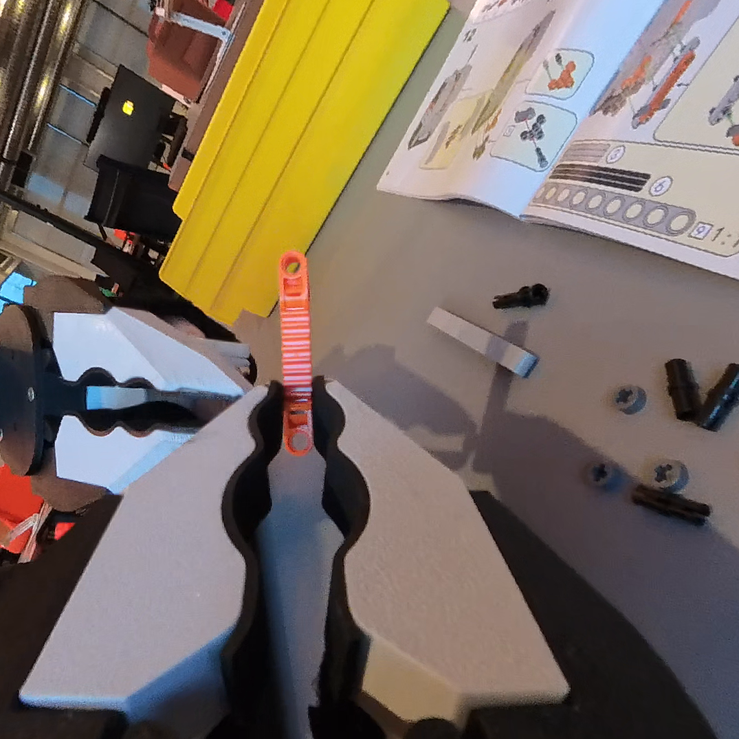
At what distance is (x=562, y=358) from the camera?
0.192 meters

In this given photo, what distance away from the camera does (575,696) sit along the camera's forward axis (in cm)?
6.4

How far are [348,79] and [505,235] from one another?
0.242m

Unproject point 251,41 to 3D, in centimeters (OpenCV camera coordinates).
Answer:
(-12.2, -31.5, 57.3)

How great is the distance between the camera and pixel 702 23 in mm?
198

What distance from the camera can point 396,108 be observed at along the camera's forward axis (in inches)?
17.36

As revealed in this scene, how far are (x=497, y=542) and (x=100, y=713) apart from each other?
59mm

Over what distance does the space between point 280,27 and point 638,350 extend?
347 millimetres

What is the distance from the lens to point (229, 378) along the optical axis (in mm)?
153

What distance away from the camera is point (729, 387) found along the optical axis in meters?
0.140

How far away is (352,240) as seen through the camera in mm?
401

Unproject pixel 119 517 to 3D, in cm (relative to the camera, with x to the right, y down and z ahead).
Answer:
(-4.1, 2.4, 8.3)

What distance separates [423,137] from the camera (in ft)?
1.197

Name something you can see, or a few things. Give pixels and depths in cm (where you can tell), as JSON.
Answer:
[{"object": "grey table", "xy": [711, 665], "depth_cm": 11.9}, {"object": "silver duct", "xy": [12, 7]}]
